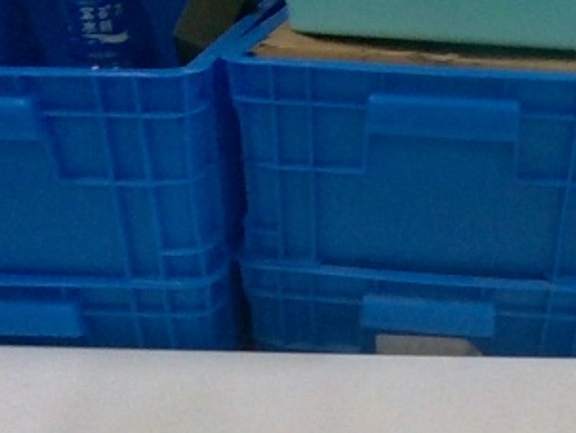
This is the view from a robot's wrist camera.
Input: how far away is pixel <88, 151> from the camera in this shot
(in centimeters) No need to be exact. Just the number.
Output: 56
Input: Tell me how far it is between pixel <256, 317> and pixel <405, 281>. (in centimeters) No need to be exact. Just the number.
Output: 13
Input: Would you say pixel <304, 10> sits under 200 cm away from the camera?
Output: Yes.
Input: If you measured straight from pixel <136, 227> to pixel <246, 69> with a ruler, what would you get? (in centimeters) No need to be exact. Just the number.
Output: 14
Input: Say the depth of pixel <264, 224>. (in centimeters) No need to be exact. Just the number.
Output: 60
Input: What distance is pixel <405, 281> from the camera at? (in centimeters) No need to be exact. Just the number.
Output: 59
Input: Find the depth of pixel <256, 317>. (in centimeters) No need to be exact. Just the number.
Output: 64
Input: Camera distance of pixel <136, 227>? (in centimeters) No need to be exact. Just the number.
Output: 58
